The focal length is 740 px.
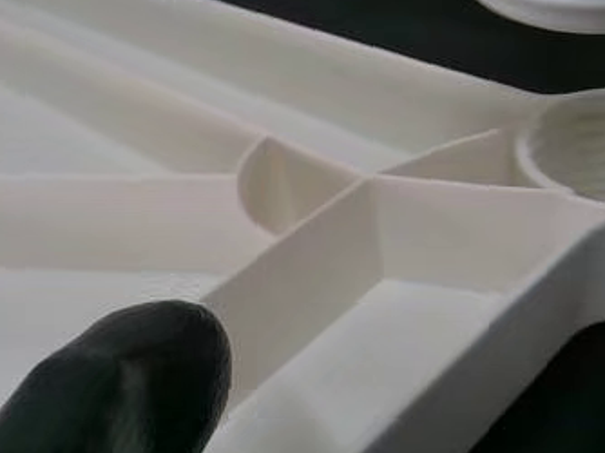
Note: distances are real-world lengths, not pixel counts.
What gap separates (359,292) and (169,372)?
3.69 inches

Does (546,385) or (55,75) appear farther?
(55,75)

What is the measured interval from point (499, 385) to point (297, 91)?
0.455 feet

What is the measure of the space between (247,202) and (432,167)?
48 mm

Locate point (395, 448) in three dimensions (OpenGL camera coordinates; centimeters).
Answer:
(1.5, -3.6, -11.5)

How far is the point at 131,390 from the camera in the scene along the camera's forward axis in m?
0.07

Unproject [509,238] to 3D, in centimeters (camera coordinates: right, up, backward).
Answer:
(4.4, -0.3, -15.3)

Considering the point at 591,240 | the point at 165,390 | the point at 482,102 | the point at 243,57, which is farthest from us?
the point at 243,57

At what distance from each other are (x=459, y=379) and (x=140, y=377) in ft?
0.21

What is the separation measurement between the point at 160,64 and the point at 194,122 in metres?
0.07

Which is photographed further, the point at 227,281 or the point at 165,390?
the point at 227,281

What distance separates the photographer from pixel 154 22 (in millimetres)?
286

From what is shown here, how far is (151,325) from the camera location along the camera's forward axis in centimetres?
8.6

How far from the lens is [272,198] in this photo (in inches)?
7.76

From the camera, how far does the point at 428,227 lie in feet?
0.54

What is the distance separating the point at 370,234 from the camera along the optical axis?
17.0 centimetres

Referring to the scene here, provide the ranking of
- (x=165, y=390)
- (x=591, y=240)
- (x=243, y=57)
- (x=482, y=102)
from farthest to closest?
(x=243, y=57) → (x=482, y=102) → (x=591, y=240) → (x=165, y=390)

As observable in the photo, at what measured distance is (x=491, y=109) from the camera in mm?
190

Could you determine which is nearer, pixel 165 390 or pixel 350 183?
pixel 165 390

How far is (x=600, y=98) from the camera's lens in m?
0.17

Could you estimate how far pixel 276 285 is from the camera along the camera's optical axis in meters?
0.15

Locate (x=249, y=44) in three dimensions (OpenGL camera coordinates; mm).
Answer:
(-17, 61, -255)

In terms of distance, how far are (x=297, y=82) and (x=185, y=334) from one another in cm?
16.7
